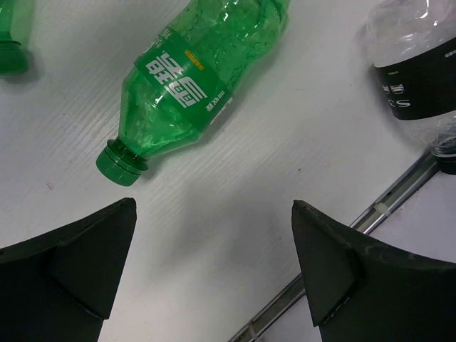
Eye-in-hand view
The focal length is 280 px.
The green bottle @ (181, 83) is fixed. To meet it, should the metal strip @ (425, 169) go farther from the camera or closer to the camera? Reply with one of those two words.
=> Closer
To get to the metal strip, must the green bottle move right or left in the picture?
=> Right
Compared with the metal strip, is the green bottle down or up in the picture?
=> Up
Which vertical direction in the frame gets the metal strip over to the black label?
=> Up
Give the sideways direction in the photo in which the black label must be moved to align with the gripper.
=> Left
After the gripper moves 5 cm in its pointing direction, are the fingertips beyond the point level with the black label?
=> No
